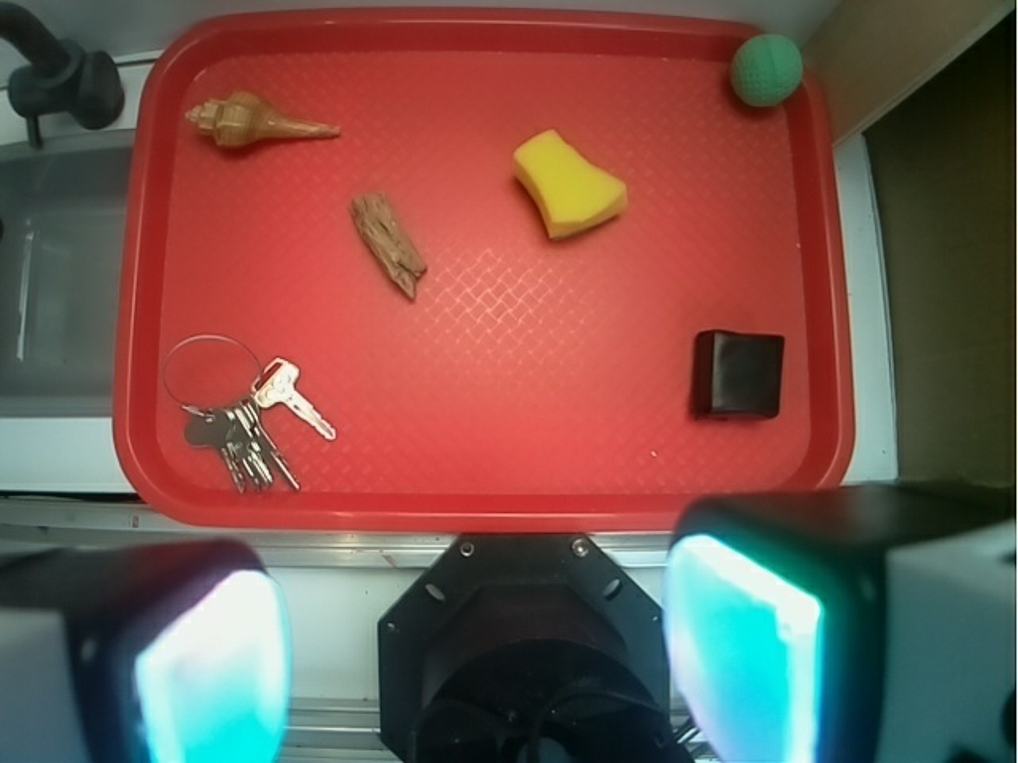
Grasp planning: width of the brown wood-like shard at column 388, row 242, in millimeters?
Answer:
23 millimeters
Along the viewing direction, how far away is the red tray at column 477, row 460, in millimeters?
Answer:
293 millimeters
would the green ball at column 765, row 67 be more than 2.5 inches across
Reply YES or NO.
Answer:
NO
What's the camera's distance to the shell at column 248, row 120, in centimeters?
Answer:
28.1 centimeters
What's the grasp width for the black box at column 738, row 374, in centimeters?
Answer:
4.8 centimeters
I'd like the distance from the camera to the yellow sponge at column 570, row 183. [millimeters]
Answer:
275 millimeters
